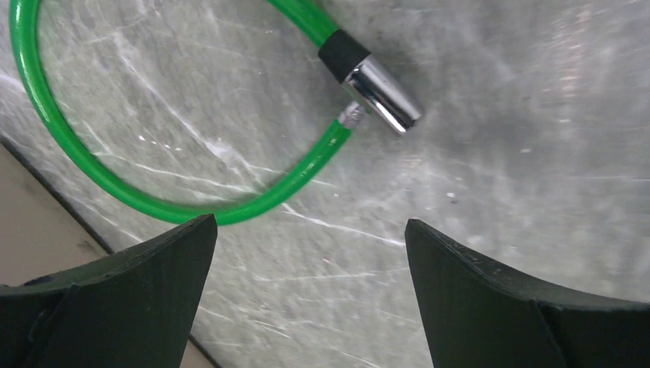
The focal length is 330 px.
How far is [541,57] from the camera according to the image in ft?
0.490

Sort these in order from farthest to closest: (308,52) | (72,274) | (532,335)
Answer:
(308,52) > (72,274) > (532,335)

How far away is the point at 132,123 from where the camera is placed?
0.751 ft

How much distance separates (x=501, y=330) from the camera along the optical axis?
0.070 m

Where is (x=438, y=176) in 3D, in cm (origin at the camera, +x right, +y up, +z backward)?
(6.5, 0.5, -18.9)

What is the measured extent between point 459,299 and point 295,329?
0.224 metres

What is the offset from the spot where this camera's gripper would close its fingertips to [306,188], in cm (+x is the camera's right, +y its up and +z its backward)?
(-0.5, 1.6, -6.6)

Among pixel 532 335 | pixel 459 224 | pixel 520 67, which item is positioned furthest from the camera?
pixel 459 224

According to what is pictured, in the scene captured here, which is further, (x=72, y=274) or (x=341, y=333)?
(x=341, y=333)

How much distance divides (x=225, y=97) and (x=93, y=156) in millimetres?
133

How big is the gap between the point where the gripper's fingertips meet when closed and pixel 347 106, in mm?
71

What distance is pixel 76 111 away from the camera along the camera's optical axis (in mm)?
237

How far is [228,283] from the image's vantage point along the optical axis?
0.280 m

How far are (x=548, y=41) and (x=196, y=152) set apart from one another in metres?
0.208

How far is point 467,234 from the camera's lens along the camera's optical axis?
0.658 ft

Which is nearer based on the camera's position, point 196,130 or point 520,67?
point 520,67

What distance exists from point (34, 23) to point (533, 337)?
299 mm

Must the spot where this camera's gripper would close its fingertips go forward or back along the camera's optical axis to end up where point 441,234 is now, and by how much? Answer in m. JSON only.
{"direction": "back", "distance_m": 0.028}

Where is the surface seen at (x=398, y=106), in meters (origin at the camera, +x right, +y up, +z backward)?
(0.036, 0.038, -0.159)

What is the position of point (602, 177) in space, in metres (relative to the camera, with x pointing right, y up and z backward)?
(0.141, 0.004, -0.166)

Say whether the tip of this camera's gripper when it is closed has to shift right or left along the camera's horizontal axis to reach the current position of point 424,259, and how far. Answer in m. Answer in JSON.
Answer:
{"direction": "right", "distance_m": 0.043}

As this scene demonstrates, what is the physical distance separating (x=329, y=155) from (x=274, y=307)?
0.158m

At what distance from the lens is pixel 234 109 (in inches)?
7.98

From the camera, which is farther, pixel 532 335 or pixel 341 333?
pixel 341 333

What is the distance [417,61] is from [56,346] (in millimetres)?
168

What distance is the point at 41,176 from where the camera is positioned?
11.03 inches

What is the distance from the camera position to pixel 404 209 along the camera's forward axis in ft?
0.670
